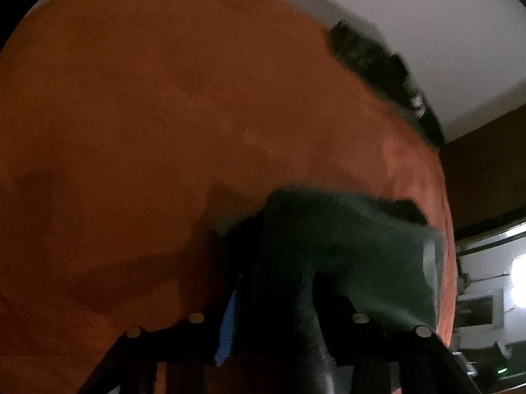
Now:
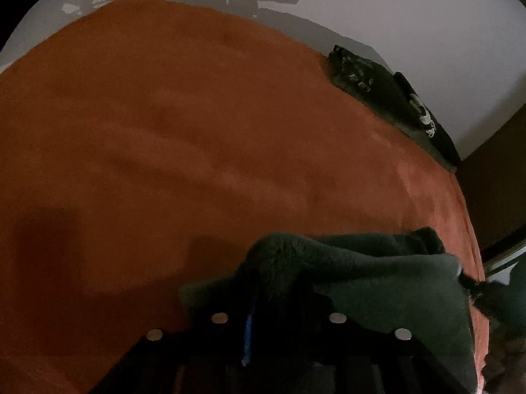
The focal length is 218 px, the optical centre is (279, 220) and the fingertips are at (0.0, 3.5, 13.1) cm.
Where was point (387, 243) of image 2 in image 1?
[373, 202]
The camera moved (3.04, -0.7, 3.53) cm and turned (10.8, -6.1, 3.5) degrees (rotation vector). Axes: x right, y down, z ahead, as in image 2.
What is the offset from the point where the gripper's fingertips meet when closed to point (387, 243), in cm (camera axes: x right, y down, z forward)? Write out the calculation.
In image 1: (373, 202)
Lens distortion: too large to triangulate
Estimated depth: about 20.9 cm
Right of the camera: about 11.4 cm
Down from the camera: about 2.4 cm
Offset = (right, down, depth) - fingertips = (11.4, 2.4, 20.9) - (0.0, 3.5, 13.1) = (11.4, -1.1, 7.8) cm
Between the fingers? no
